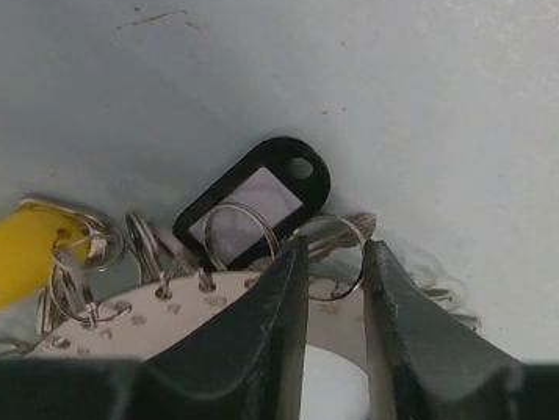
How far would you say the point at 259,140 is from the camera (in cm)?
15.0

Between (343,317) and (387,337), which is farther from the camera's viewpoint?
(343,317)

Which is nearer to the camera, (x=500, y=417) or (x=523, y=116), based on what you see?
(x=500, y=417)

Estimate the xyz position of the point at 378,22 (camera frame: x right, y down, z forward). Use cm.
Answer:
(2.1, -4.1, 13.0)

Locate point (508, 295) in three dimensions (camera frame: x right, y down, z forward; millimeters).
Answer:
(68, 25, 178)

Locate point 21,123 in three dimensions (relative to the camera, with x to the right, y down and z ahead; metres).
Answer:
(-0.061, -0.021, 0.150)

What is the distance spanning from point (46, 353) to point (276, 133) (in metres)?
0.090

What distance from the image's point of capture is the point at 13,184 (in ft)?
0.530

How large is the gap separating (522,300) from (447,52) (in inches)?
3.34

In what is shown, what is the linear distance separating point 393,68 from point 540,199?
5.6 cm

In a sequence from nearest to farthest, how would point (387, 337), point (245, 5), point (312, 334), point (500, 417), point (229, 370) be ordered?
1. point (500, 417)
2. point (229, 370)
3. point (387, 337)
4. point (245, 5)
5. point (312, 334)

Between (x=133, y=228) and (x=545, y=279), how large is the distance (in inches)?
4.60

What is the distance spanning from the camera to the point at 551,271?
0.171m

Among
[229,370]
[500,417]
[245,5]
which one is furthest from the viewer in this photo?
[245,5]

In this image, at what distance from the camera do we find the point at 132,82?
0.466ft

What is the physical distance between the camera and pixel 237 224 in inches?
6.32

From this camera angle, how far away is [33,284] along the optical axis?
0.174m

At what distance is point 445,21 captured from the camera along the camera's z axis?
129mm

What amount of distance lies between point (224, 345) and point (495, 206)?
0.098 m

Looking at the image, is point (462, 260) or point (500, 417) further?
point (462, 260)

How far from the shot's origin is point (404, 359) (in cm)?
8.1

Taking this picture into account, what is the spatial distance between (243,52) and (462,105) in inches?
2.07

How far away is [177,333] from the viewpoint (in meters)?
0.165
